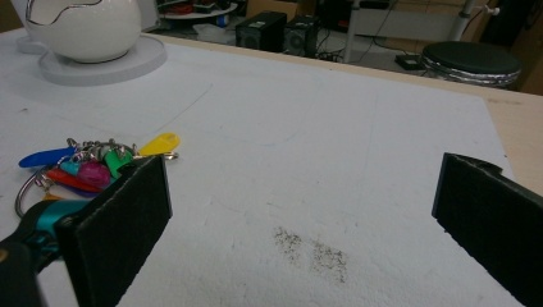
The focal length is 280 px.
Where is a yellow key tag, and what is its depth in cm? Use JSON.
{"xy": [163, 143], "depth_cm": 25.9}
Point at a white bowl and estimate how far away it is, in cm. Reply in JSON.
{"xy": [87, 28], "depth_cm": 33.0}
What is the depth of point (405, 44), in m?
2.089
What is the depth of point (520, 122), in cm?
30.5
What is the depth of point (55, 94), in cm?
33.8
